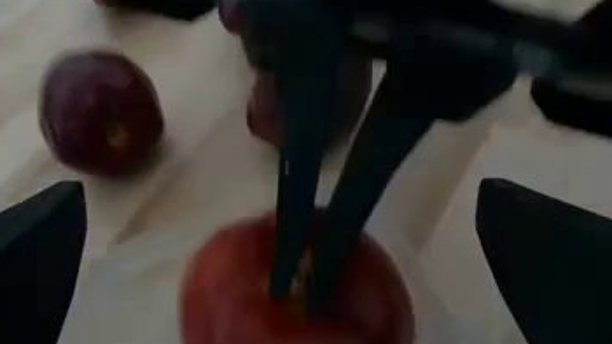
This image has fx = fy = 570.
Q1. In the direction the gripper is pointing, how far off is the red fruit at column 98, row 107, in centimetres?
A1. 19.1 centimetres.

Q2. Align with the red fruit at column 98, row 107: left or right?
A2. Left.

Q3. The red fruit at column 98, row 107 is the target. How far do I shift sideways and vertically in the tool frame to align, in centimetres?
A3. Left 8.6 centimetres / down 5.2 centimetres.

